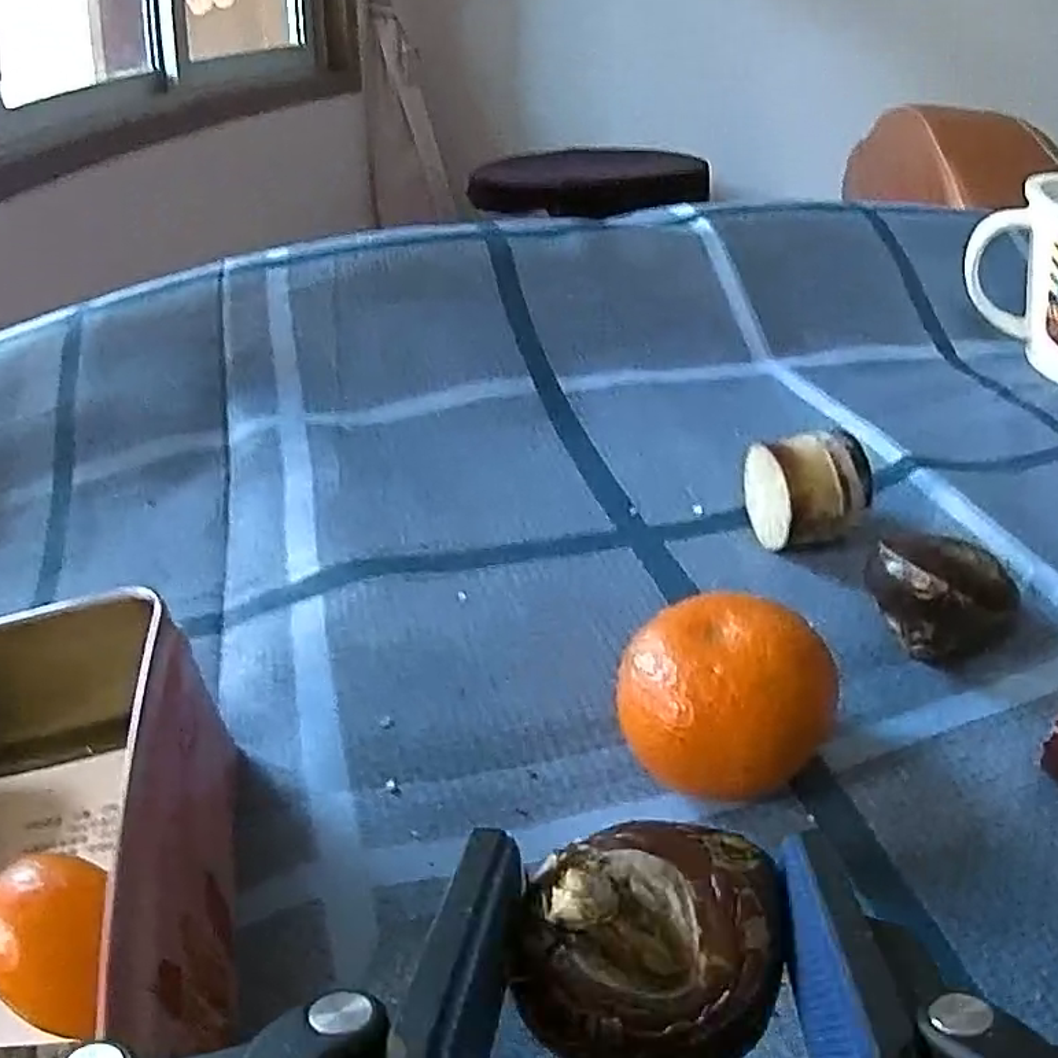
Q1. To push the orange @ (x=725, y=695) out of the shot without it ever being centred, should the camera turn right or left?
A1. Left

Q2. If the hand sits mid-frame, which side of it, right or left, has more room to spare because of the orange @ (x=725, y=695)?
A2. Left

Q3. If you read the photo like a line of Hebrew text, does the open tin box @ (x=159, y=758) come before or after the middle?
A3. After

